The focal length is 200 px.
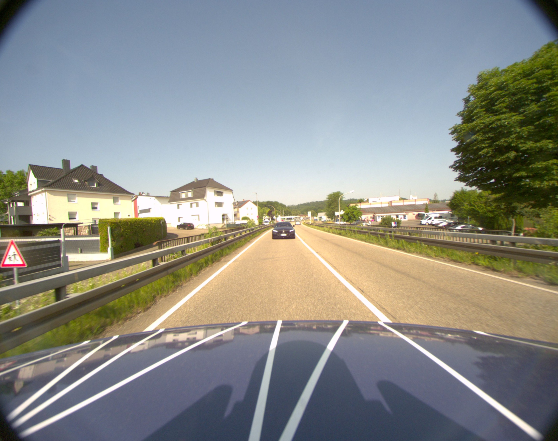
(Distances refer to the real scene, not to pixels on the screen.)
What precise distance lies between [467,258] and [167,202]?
6693 cm

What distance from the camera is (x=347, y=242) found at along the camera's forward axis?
15074 mm

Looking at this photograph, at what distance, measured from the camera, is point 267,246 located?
12.6 m

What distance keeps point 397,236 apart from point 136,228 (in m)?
23.5

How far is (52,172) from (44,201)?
827cm

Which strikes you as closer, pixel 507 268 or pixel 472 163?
pixel 507 268

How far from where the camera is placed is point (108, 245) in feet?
56.6

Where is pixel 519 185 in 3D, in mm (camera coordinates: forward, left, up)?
(11811, -14442, 2264)

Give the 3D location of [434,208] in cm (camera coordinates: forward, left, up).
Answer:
(7652, -6033, 569)

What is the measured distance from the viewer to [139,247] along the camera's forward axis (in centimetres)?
2153

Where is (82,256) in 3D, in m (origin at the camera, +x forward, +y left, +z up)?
(16.95, 17.12, -2.92)

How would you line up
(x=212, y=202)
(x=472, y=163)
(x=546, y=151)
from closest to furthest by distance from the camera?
(x=546, y=151), (x=472, y=163), (x=212, y=202)

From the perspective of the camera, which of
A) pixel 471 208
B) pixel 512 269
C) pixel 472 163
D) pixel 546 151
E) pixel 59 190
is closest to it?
pixel 512 269

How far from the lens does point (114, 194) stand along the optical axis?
3412 centimetres

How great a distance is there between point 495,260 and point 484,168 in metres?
9.73

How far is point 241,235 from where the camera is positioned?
1458 cm

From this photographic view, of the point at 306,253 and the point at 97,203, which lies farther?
the point at 97,203

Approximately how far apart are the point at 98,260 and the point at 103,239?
1.78 metres

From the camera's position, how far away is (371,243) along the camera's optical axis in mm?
12522

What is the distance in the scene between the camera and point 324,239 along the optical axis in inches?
706

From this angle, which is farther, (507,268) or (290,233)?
(290,233)

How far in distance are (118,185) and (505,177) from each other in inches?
1929

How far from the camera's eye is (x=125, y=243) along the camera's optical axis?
18.6 m
